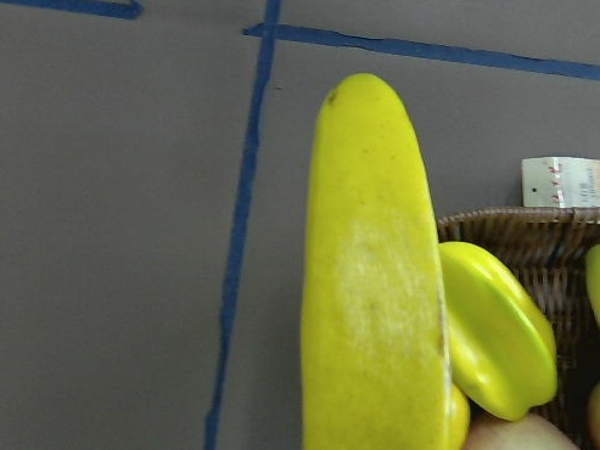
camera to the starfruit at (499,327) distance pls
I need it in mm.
288 mm
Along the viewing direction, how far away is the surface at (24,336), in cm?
38.0 cm
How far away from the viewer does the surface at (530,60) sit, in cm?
36.1 cm
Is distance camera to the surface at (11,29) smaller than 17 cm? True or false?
False
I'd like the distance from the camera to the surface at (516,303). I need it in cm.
28.8 cm
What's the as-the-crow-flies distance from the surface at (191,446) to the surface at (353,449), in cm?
28.7 cm
